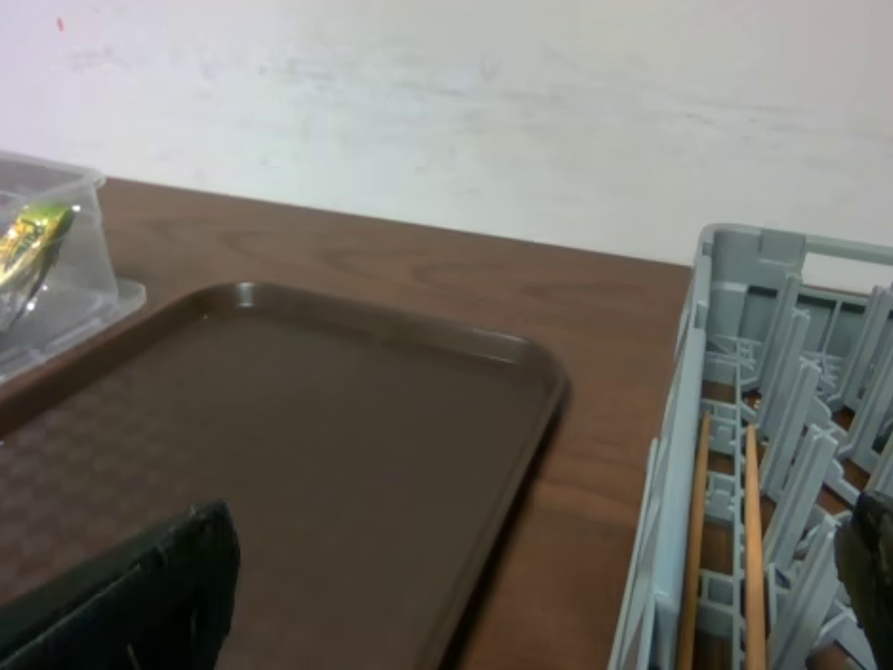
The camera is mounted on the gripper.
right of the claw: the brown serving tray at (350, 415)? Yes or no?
no
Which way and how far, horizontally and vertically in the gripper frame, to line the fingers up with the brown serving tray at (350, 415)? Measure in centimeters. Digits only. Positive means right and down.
-11.1, 13.7
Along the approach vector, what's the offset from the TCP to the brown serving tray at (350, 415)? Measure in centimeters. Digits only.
24.9
